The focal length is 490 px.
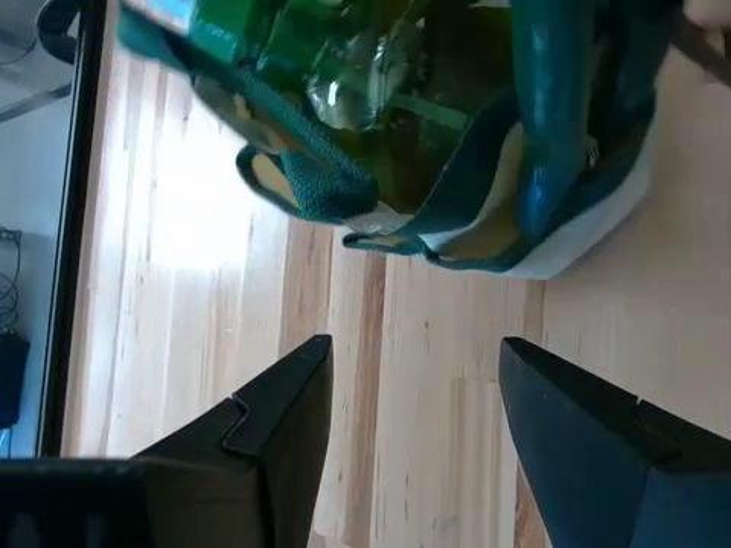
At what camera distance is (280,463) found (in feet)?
0.23

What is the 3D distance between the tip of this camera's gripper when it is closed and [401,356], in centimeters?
19.5

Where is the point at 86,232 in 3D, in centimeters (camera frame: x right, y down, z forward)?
(-31.1, -4.7, 54.8)

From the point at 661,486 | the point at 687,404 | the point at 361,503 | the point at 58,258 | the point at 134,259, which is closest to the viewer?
the point at 661,486

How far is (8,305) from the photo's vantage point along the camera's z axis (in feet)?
9.17

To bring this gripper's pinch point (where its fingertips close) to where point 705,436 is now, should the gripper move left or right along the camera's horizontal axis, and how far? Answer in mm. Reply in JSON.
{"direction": "right", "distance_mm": 33}

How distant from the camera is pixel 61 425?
1.750 ft

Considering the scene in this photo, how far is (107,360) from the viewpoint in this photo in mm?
495

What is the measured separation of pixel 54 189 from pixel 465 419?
9.816ft

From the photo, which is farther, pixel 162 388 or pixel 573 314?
pixel 162 388

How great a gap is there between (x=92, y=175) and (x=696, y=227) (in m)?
0.57

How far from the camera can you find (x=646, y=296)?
0.23 meters

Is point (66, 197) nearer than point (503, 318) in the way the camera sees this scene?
No

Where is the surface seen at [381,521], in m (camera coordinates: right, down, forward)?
(0.010, 0.151, 0.297)

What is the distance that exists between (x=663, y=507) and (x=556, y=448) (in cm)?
2.4

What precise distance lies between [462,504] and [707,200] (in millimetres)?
196

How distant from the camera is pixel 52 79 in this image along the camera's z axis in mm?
2829

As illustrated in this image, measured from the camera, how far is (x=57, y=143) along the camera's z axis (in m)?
2.69

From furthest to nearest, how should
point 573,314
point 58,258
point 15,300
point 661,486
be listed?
point 15,300, point 58,258, point 573,314, point 661,486

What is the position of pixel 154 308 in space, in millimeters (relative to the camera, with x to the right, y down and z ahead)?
(-196, 32, 458)

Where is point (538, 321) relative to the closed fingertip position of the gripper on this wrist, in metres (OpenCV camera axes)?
(0.079, 0.005, 0.148)

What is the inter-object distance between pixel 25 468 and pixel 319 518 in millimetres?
325

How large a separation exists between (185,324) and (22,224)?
3038mm

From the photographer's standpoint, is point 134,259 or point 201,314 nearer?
point 201,314

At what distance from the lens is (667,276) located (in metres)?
0.23

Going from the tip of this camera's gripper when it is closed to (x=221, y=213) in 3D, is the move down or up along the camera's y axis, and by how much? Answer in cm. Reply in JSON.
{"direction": "up", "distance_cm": 7.1}

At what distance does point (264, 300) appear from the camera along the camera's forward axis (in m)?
0.38
